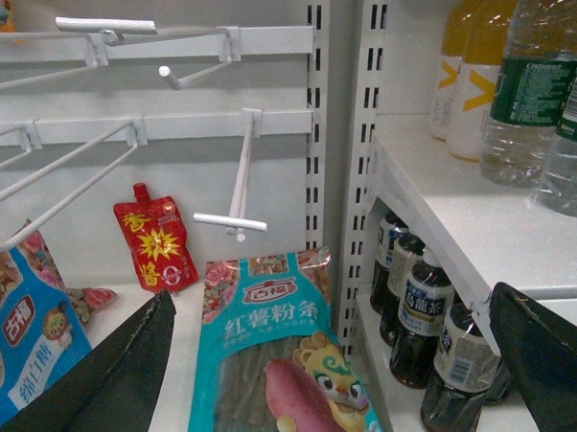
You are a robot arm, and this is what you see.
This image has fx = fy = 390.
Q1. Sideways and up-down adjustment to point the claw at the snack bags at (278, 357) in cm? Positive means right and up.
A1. (-2.5, -28.6)

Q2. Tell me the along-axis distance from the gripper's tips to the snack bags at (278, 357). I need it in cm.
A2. 22.2

